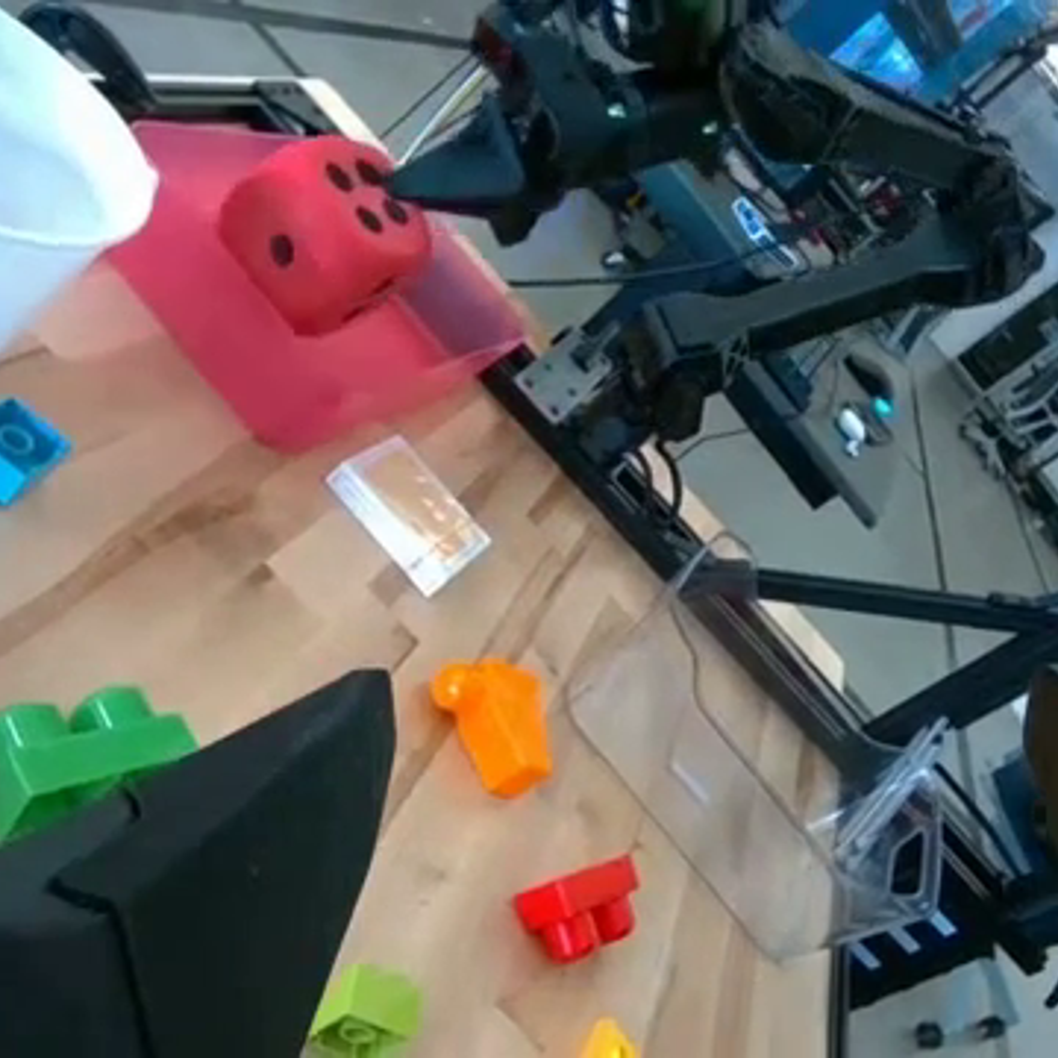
If the red die near (324, 239) were pushed sideways toward the image's middle, would it go right or left? -> Right.
If a lid made to fit the blue brick near (7, 445) were put over the red die near (324, 239), would it be too small? -> Yes.
Could a hand that only just wraps around the red die near (324, 239) manage to wrap around the blue brick near (7, 445)? -> Yes.
Pushing the red die near (324, 239) rightward: does that bring it nearer the image centre? -> Yes.
From which side should air be blown at the blue brick near (7, 445) to move it toward the photo's middle, right or left? -> Left.
